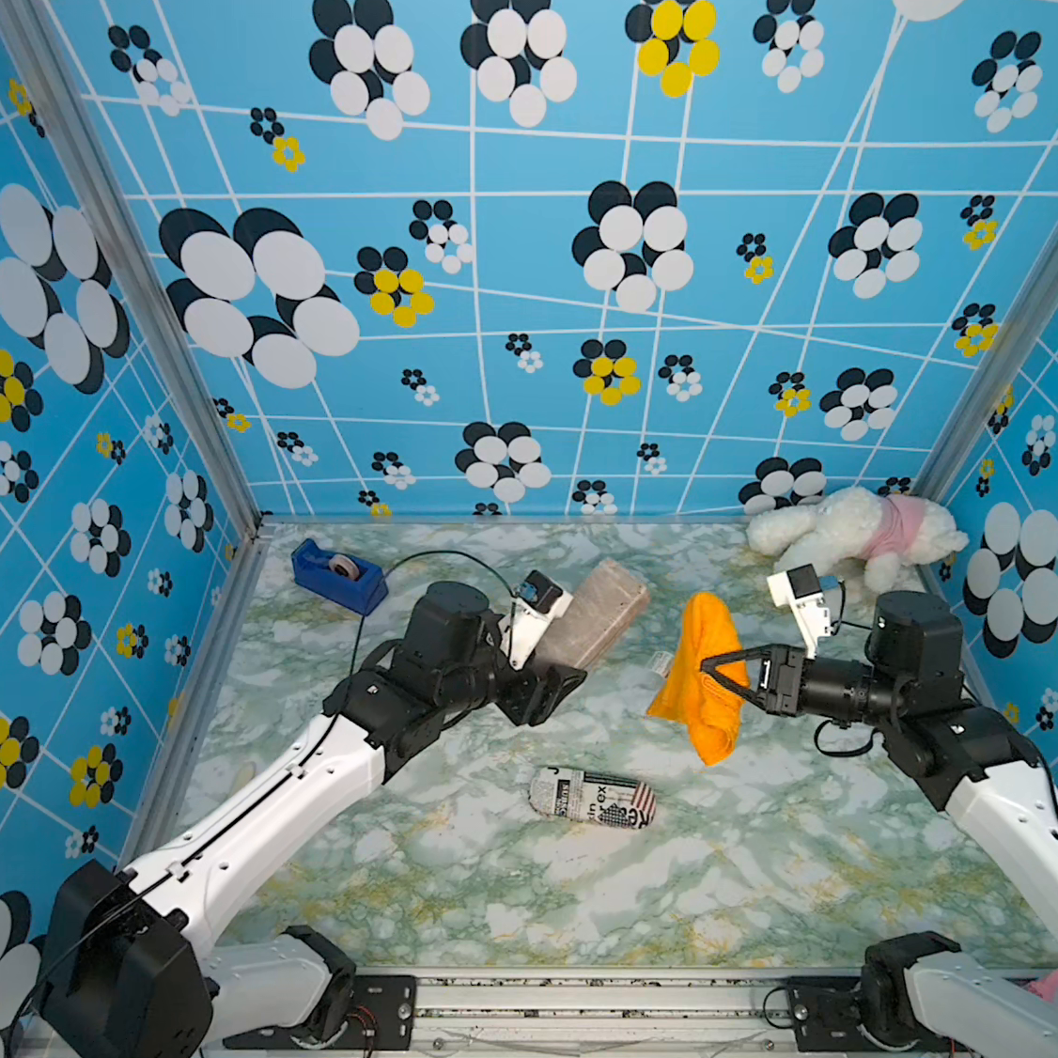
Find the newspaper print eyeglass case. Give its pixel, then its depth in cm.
(606, 799), 87.1 cm
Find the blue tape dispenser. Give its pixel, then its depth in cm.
(345, 582), 107.2 cm
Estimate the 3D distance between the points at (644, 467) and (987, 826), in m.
0.797
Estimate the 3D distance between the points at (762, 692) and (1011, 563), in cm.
60.7
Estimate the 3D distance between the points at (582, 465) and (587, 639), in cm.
52.0
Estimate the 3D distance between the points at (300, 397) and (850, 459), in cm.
90.9
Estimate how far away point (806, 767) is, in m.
0.939
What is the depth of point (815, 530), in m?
1.121
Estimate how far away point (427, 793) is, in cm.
91.7
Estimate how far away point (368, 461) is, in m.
1.174
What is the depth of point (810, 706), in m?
0.647
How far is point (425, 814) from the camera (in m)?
0.895
